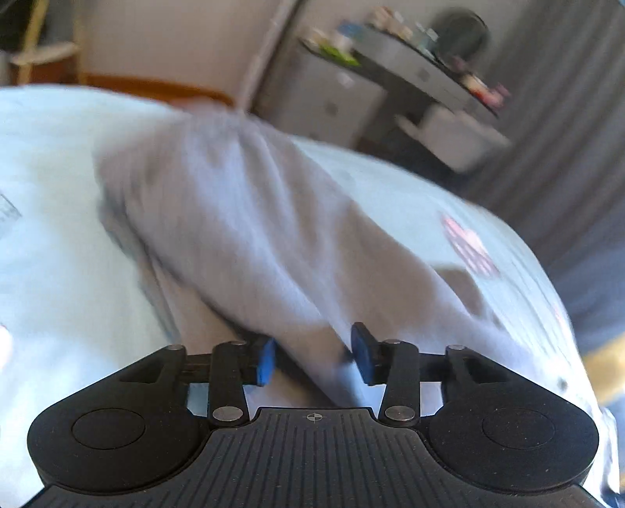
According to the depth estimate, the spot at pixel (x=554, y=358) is 385 millimetres from the camera.
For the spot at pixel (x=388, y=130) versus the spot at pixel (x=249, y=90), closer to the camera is the spot at pixel (x=249, y=90).
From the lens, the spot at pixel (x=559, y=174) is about 1051 millimetres away.
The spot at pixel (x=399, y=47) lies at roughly 1026 millimetres from the camera.
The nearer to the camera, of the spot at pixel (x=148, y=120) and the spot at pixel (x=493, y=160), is the spot at pixel (x=148, y=120).
